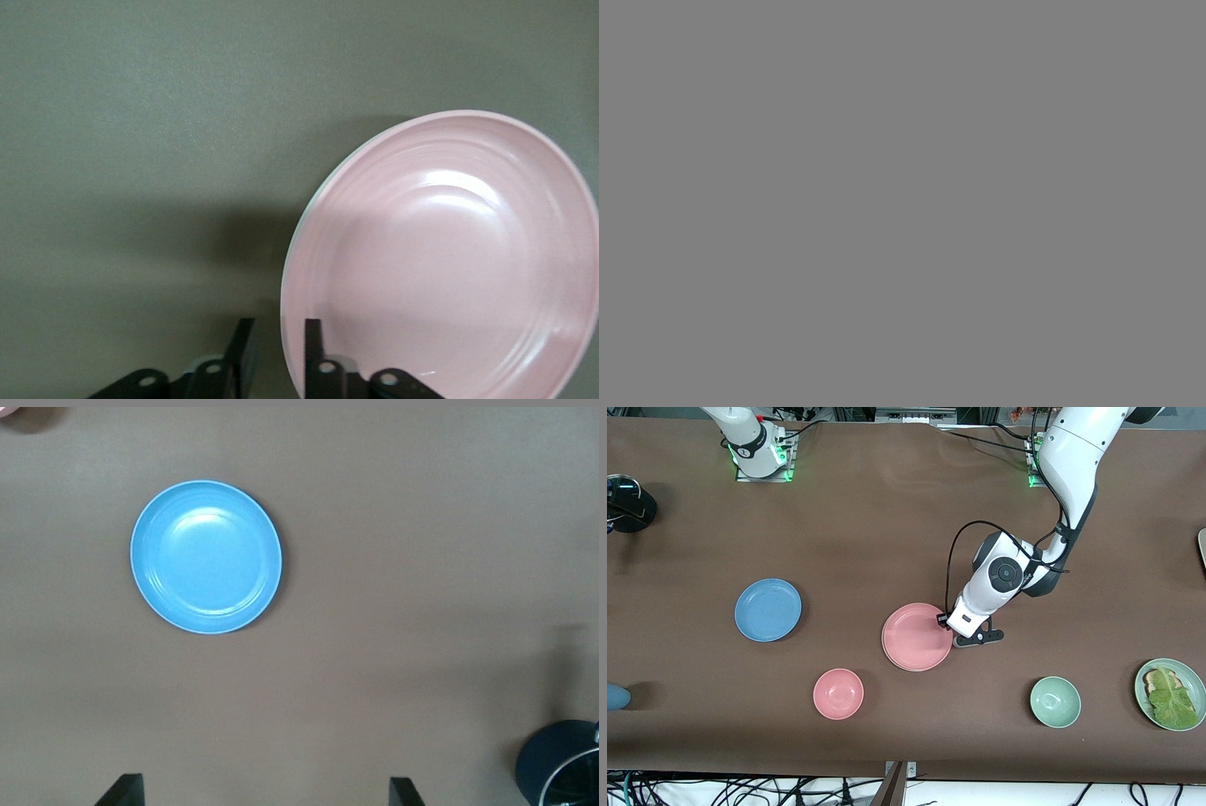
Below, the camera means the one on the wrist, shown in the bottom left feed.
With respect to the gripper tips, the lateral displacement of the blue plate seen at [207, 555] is 10.7 cm left.
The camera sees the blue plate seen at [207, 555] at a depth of 56.1 cm.
